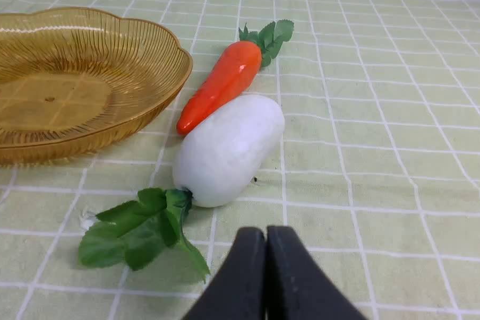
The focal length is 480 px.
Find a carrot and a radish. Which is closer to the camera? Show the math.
Carrot: at (248, 55), depth ≈ 45.5 cm
Radish: at (226, 146), depth ≈ 31.4 cm
Compare the depths: 31.4 < 45.5
Answer: radish
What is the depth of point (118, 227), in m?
0.29
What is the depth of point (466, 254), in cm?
30.9
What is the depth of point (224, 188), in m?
0.31
